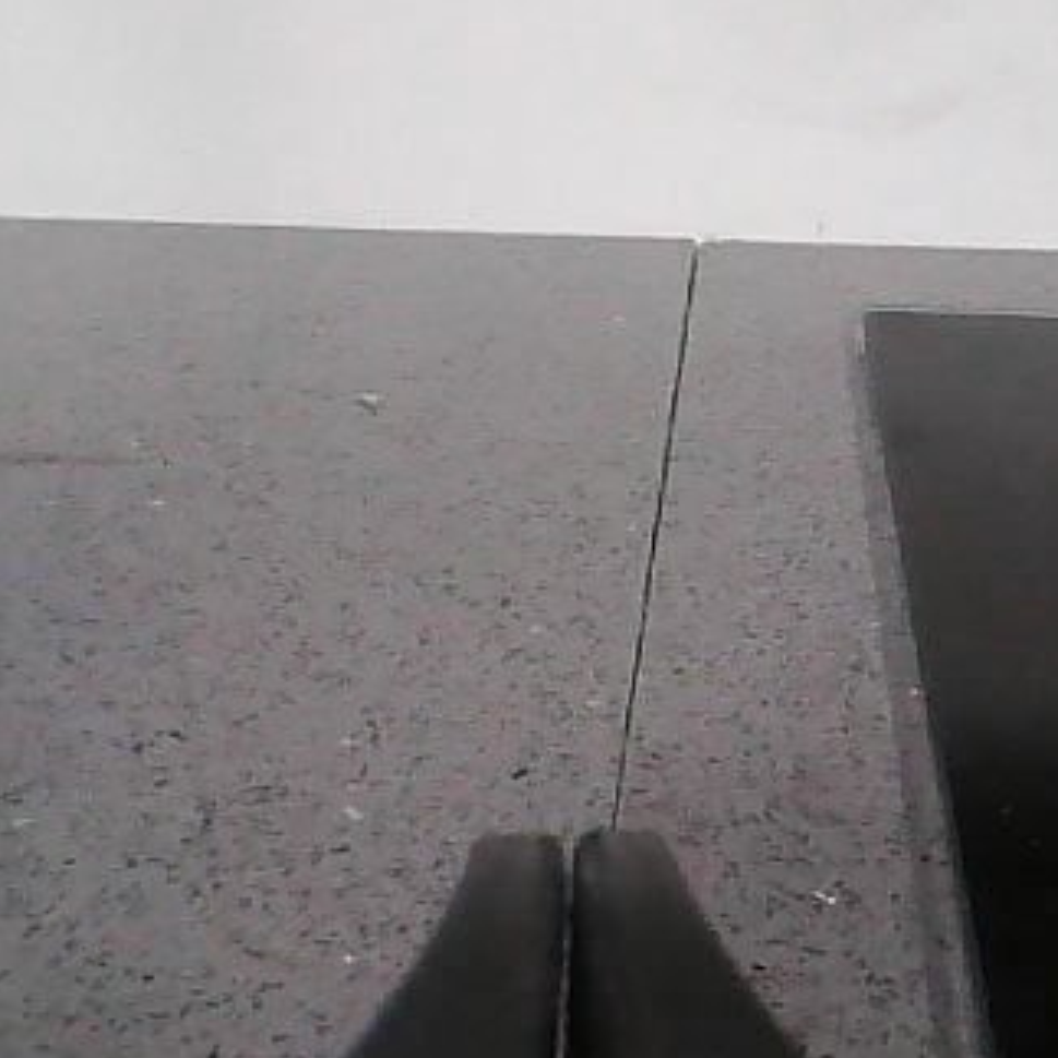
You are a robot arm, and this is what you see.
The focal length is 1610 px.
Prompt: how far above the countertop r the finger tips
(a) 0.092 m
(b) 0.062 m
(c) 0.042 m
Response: (a)

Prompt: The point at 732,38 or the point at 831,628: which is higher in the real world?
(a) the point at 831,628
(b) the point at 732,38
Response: (b)

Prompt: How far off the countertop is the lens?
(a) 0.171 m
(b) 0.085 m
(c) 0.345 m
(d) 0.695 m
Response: (a)

